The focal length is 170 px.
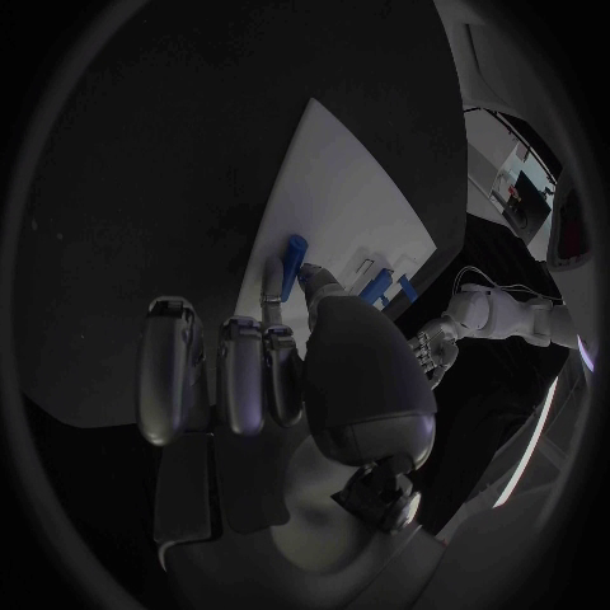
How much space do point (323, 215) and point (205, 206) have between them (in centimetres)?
8.5

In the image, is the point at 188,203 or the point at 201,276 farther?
the point at 201,276

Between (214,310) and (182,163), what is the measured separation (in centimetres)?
10.8

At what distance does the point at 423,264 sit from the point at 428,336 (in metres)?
0.142

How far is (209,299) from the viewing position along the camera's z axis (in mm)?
137

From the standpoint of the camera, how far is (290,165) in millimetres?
90

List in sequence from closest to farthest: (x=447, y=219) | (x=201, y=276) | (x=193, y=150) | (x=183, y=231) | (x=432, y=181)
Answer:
(x=193, y=150) → (x=183, y=231) → (x=201, y=276) → (x=432, y=181) → (x=447, y=219)

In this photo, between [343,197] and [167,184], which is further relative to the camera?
[343,197]

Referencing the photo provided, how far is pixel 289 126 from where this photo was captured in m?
0.075

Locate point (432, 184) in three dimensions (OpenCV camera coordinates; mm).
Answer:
(168, -123, 159)

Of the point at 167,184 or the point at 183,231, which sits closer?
the point at 167,184

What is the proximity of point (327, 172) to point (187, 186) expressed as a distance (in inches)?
3.42

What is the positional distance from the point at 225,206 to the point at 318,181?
2.44 inches

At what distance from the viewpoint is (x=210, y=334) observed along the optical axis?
0.171 meters

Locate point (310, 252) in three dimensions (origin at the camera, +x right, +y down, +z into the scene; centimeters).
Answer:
(0.9, -3.8, 14.9)

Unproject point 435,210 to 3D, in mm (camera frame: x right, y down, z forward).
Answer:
(210, -118, 202)

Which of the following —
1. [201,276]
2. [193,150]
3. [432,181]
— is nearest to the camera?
[193,150]

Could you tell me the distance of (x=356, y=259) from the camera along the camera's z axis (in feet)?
0.618

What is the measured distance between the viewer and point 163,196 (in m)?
0.069

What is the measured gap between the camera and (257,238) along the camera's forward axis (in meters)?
0.117

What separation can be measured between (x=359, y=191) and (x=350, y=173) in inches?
0.74

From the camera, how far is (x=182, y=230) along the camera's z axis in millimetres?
88

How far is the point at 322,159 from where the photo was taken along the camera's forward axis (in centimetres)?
9.4
